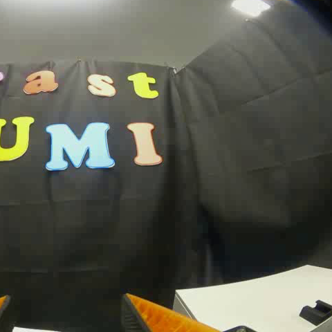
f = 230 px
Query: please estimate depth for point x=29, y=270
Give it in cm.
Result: 77.4 centimeters.
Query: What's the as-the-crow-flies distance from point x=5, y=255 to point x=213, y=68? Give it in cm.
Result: Straight line: 181.0 centimeters.
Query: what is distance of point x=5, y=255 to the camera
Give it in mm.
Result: 744 millimeters or so.
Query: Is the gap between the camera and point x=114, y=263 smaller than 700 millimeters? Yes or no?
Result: No
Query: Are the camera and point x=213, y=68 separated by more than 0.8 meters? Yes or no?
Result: Yes
